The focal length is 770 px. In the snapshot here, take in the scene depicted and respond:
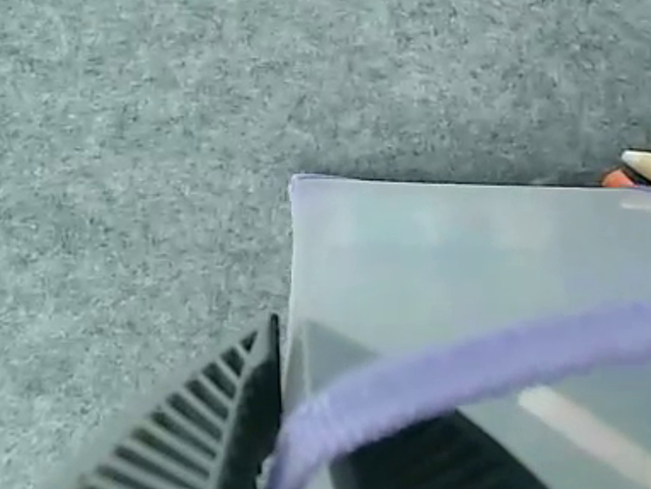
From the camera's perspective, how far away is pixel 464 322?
0.869 ft

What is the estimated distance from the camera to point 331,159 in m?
0.29

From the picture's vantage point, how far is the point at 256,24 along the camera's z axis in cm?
30.3

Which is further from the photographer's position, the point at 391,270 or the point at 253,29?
the point at 253,29

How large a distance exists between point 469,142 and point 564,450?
4.58 inches

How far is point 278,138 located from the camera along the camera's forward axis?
296 mm

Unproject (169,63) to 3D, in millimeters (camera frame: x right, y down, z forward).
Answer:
(-61, -71, 303)

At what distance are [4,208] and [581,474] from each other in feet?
0.75

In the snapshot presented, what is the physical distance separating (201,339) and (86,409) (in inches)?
1.91

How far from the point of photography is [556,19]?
29.8cm

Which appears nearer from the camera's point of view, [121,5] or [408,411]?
[408,411]

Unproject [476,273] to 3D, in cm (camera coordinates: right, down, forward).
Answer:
(5.3, 1.0, 26.9)

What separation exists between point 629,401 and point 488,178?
9.3cm

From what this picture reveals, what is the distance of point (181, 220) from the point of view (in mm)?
294

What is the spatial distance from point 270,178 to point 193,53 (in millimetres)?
59

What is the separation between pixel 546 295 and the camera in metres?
0.27

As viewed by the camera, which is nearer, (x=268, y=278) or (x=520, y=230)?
(x=520, y=230)

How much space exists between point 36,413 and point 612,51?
0.842 feet

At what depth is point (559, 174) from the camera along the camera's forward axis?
0.954 ft

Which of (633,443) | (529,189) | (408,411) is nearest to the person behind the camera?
(408,411)

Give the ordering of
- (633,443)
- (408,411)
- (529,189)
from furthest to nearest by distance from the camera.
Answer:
(529,189), (633,443), (408,411)

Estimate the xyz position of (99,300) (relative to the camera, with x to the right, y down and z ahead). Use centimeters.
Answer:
(-8.4, 2.1, 29.2)

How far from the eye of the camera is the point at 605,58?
0.30m
